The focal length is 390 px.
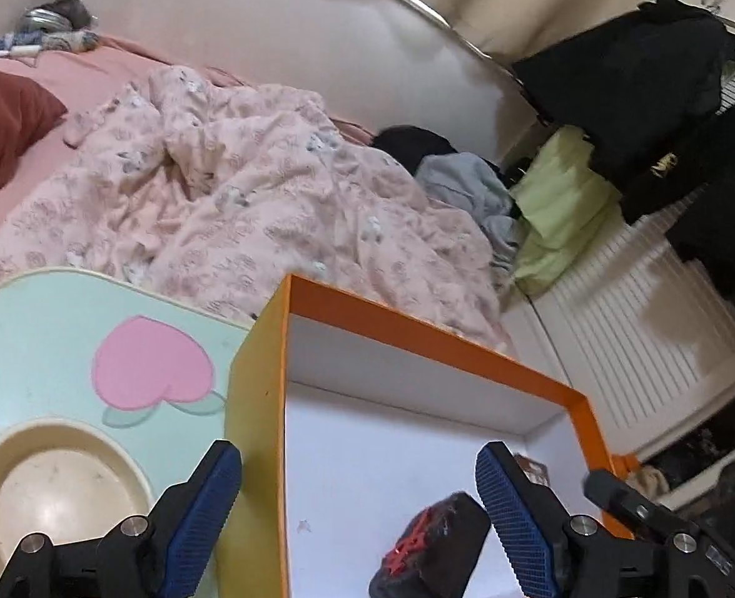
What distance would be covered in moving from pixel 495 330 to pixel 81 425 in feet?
3.555

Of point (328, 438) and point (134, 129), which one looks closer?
point (328, 438)

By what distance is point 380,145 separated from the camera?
1.249 m

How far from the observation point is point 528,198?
3.562 ft

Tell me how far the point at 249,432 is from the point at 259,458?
17mm

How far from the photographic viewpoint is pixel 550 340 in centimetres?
99.8

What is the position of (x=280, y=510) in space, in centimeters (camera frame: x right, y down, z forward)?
(-2.3, 5.6, 8.9)

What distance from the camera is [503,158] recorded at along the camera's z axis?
1.445 m

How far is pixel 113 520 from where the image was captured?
100 millimetres

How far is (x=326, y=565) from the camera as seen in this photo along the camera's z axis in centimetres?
13.3

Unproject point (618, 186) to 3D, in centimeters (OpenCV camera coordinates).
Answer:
(61.5, -29.6, 77.8)

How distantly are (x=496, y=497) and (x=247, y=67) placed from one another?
1.405m

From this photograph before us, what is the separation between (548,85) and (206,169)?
3.491ft

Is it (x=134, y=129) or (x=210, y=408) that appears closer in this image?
(x=210, y=408)

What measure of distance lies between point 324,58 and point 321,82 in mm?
94

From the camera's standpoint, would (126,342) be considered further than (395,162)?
No

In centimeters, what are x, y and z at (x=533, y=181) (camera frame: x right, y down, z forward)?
(51.5, -37.6, 108.6)

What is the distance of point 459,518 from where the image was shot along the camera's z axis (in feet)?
0.465

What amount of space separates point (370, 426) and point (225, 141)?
525 millimetres

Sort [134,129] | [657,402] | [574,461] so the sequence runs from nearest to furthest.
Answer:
1. [574,461]
2. [134,129]
3. [657,402]

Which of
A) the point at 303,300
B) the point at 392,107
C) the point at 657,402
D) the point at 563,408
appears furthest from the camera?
the point at 392,107

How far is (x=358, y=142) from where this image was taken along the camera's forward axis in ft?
4.109

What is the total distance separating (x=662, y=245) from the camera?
30.29 inches
